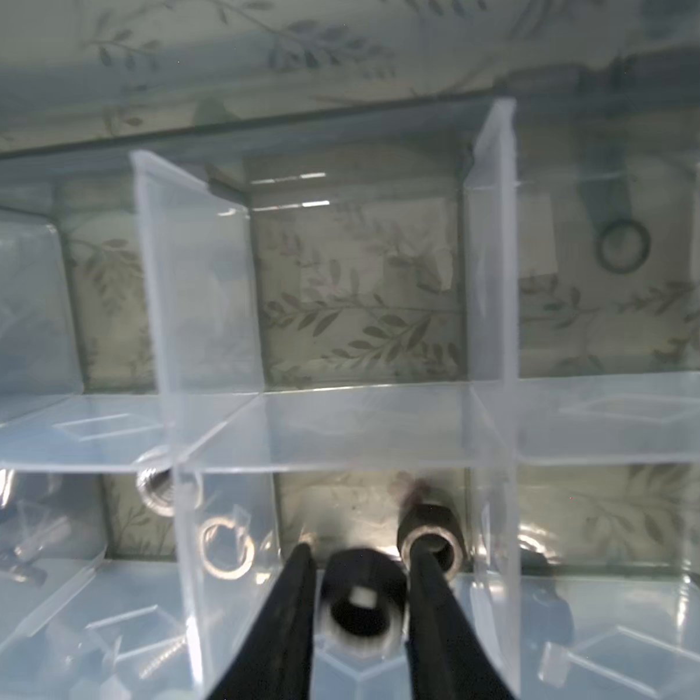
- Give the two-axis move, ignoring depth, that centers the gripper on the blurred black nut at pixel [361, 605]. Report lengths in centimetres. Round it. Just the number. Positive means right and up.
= 0, -1
